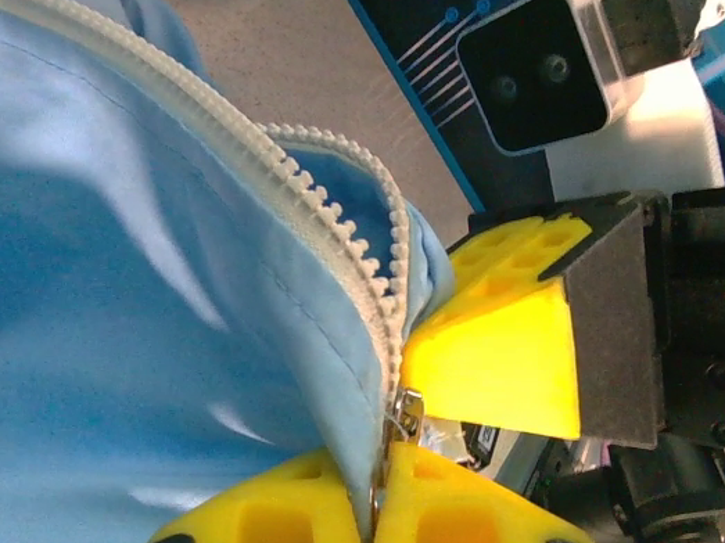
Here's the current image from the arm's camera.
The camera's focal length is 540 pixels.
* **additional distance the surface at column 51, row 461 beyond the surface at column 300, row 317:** 5.1 centimeters
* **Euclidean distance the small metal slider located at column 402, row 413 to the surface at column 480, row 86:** 11.4 centimeters
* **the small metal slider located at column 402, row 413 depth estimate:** 10.0 centimeters
